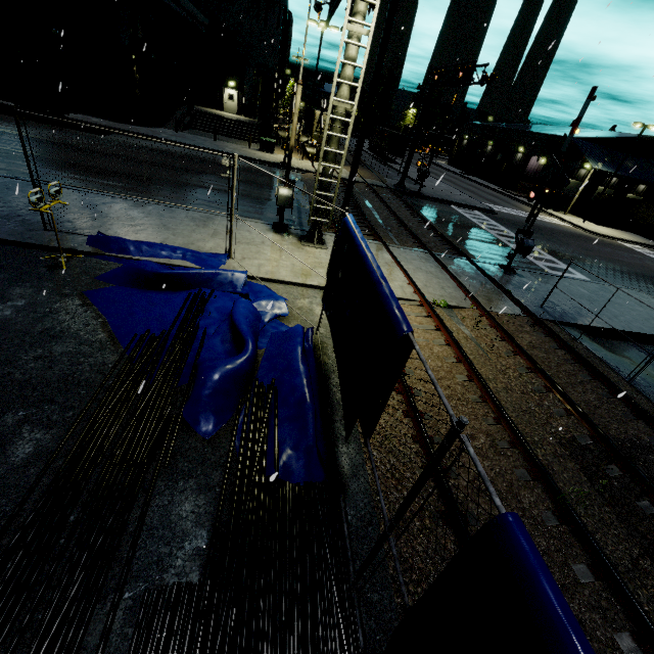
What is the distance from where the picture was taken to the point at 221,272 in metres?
9.02

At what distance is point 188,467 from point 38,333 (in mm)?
4392

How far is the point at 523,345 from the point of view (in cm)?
1004

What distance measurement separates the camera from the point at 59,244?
8.44 metres

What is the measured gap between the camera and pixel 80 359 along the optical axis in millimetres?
6145

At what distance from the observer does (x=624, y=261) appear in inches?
1017

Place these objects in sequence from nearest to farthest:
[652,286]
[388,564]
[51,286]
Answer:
[388,564] → [51,286] → [652,286]

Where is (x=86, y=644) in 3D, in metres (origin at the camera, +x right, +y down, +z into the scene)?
(-2.39, 3.15, 3.25)

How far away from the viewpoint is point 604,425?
7.62 m

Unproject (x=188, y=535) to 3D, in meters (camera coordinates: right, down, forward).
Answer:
(-1.77, 2.68, 4.19)

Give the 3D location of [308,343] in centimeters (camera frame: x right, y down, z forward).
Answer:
(-44, 39, 760)

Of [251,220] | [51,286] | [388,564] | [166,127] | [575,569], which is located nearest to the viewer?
[388,564]

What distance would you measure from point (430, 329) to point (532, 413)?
333 cm

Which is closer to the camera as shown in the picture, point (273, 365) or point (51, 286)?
point (273, 365)

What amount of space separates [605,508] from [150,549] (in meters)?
7.38

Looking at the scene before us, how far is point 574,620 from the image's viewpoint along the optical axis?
1458 mm

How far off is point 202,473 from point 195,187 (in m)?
16.5

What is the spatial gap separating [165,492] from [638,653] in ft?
20.8

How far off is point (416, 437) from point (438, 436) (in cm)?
55

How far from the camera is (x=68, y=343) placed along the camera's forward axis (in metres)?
6.39

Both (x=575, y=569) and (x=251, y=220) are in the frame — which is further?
(x=251, y=220)

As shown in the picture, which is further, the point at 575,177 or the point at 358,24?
the point at 575,177

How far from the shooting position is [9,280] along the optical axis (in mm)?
7586
